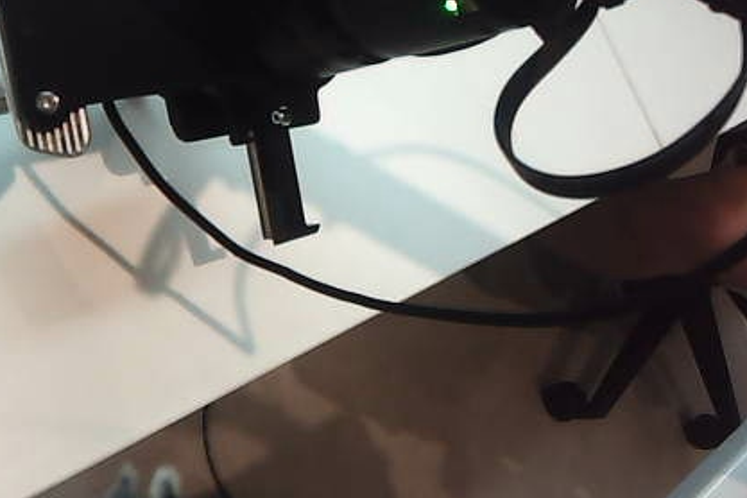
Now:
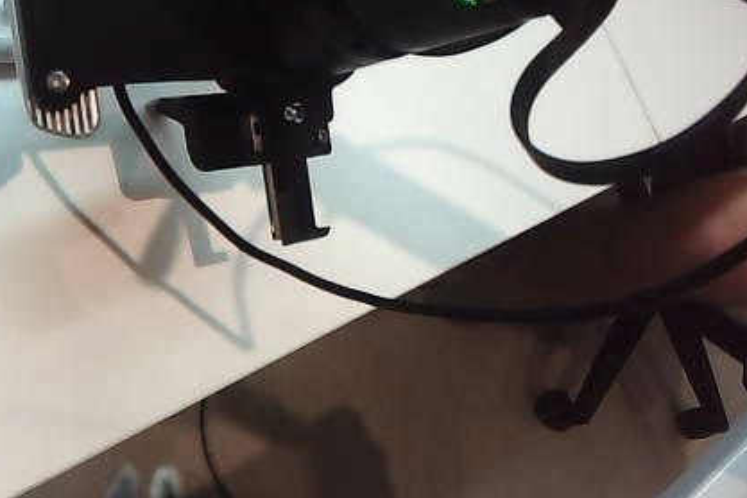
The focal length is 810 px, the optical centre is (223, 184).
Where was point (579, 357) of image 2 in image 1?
[583, 361]
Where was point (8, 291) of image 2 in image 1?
[8, 295]
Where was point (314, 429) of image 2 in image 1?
[317, 433]
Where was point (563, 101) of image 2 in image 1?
[563, 104]
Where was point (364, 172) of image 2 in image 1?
[364, 177]
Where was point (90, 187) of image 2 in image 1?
[85, 198]
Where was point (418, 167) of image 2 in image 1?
[418, 171]
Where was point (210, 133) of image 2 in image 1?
moved
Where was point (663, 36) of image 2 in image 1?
[664, 40]
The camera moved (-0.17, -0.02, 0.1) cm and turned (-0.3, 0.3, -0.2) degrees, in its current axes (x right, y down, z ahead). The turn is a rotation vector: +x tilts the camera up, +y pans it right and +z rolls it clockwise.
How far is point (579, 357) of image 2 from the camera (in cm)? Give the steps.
In image 1: (583, 361)
Lens distortion: small
Corrected for the turn = (583, 361) rotated by (0.3, -0.3, 0.2) degrees = (577, 357)
Parallax in x = 577 − 579 = -2 px, too small to triangulate
Depth ≈ 160.5 cm
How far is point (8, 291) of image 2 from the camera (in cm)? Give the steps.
In image 1: (8, 295)
Lens distortion: small
Corrected for the turn = (8, 295) rotated by (0.3, -0.3, 0.2) degrees = (3, 290)
Parallax in x = 3 − 8 = -5 px, too small to triangulate
Depth ≈ 32.4 cm
